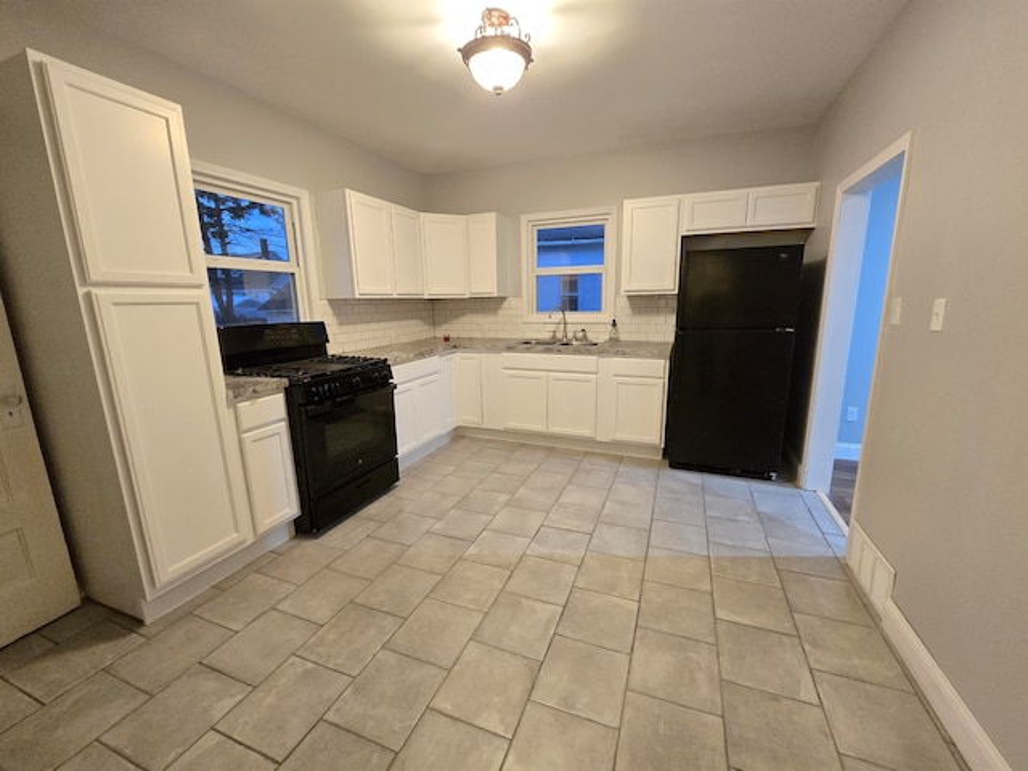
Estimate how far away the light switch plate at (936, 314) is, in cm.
149.2
